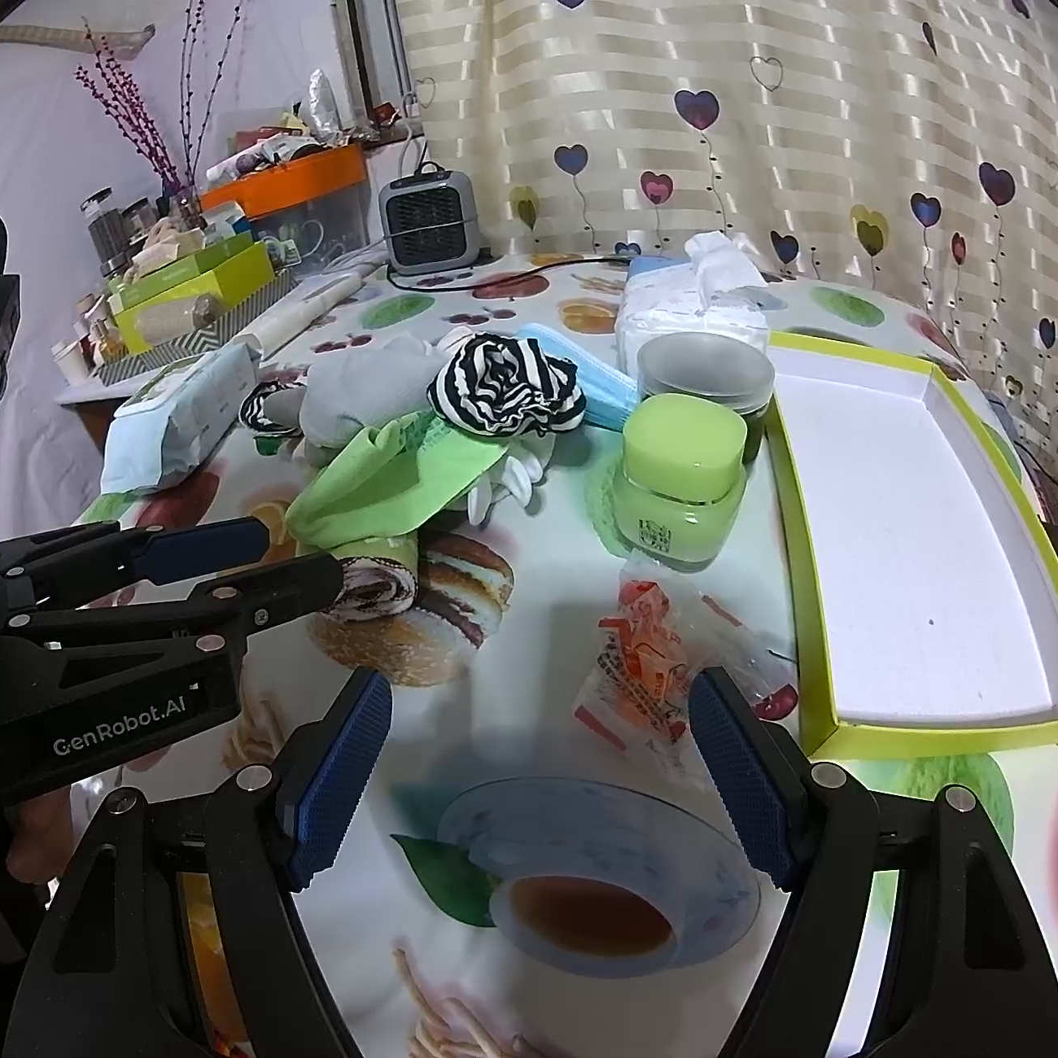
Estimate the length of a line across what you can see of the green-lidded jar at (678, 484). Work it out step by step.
Actual size ≈ 6.9 cm
Endpoints: (664, 559), (695, 397)
Apparent size = √((695 - 664)² + (559 - 397)²) = 165 px
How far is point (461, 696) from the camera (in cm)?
18.6
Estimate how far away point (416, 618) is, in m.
0.212
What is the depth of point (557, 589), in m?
0.215
